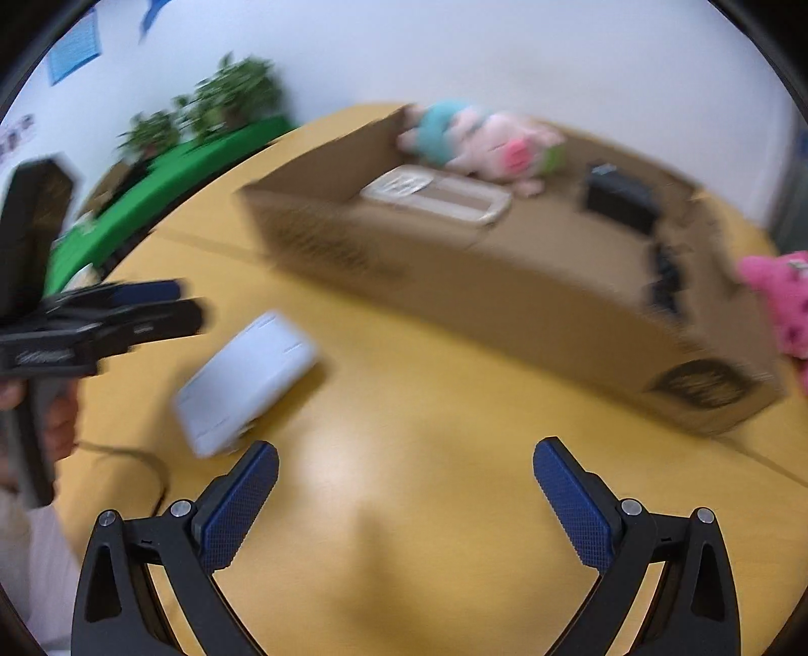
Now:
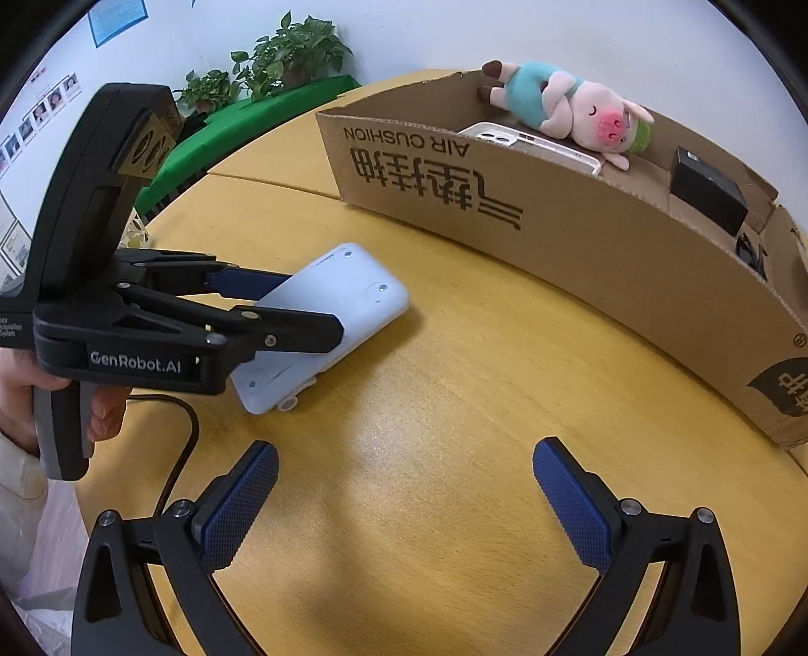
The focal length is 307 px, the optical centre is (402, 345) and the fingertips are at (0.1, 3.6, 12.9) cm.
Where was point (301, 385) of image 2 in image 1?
[242, 429]
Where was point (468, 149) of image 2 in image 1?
[354, 226]
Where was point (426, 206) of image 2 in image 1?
[335, 268]
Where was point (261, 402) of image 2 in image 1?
[210, 446]
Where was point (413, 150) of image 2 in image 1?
[312, 226]
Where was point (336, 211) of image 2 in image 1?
[263, 273]
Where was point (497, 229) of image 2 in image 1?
[394, 286]
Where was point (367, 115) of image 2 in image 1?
[277, 188]
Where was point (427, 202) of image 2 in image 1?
[335, 266]
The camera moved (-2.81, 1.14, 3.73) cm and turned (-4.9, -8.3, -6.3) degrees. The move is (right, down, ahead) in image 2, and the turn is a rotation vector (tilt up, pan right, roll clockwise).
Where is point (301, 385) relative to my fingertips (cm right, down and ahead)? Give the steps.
Match in image 1: (242, 429)
Lens distortion: too large to triangulate
Depth by eye ≈ 14.5 cm
Right of the camera ≈ -5.0 cm
Down from the camera ≈ 2.0 cm
From the fingertips = (right, down, depth) − fingertips = (-5.0, 2.0, 14.5) − (0.1, 3.6, 12.9) = (-5.1, -1.6, 1.6) cm
Between the fingers? no
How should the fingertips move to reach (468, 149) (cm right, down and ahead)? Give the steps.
Match in image 1: (354, 226)
Lens distortion: too large to triangulate
Depth by eye ≈ 13.1 cm
Right of the camera ≈ 3.4 cm
Down from the camera ≈ -10.1 cm
From the fingertips = (right, down, depth) − fingertips = (3.4, -10.1, 13.1) − (0.1, 3.6, 12.9) = (3.3, -13.7, 0.2) cm
Between the fingers? no
